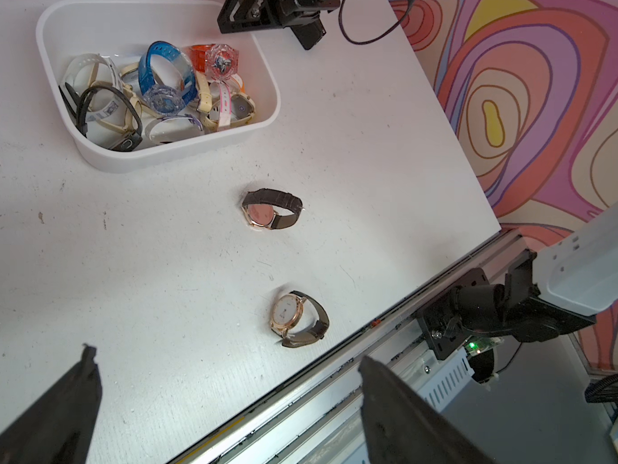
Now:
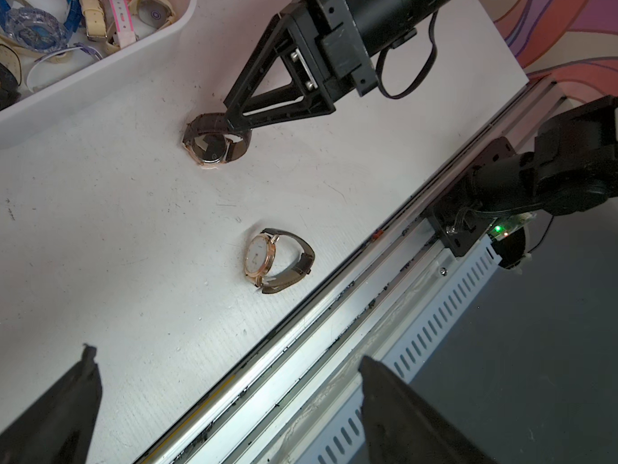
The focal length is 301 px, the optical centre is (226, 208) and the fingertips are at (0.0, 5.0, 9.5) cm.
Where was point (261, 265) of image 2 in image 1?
[289, 320]
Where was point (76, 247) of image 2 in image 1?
[146, 264]
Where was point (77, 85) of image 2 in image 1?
[188, 146]
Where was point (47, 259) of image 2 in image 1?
[122, 268]
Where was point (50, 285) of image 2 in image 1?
[120, 290]
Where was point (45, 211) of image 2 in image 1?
[129, 228]
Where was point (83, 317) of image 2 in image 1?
[138, 325]
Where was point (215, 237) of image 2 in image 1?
[251, 287]
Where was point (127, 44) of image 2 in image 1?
[224, 123]
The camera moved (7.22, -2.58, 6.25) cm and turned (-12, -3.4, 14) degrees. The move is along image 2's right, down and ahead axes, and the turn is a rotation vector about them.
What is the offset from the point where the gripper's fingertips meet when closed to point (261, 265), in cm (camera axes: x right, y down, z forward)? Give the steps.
Match in image 1: (289, 320)
Lens distortion: small
Without the rotation = (289, 320) rotated by (12, 3.4, -14) degrees = (321, 235)
Disparity in x = 321 - 261 = 60 px
Pixels from centre = 321 - 226 = 95 px
Depth = (focal length * move right - pixels from centre * move ahead) / disparity = (301 * 7.22 - 95 * 6.25) / 60 = (2173.22 - 593.75) / 60 = 1579.47 / 60 = 26.3 cm
Right of the camera ~ 3.1 cm
Down from the camera ~ 4.7 cm
From the fingertips = (right, down, depth) - fingertips = (3.1, 4.7, 26.3) - (0.0, 5.0, 9.5) = (3.1, -0.3, 16.8) cm
Would the fingertips close on that exact spot? no
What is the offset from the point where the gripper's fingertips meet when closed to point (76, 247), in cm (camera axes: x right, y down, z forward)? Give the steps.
Match in image 1: (146, 264)
Lens distortion: small
Without the rotation = (146, 264) rotated by (12, 3.4, -14) degrees = (174, 215)
Disparity in x = 174 - 76 = 98 px
Pixels from centre = 174 - 226 = -52 px
Depth = (focal length * move right - pixels from centre * move ahead) / disparity = (301 * 7.22 - (-52) * 6.25) / 98 = (2173.22 - (-325)) / 98 = 2498.22 / 98 = 25.5 cm
Right of the camera ~ -12.7 cm
Down from the camera ~ 3.1 cm
From the fingertips = (right, down, depth) - fingertips = (-12.7, 3.1, 25.5) - (0.0, 5.0, 9.5) = (-12.7, -1.9, 16.0) cm
Would the fingertips close on that exact spot? no
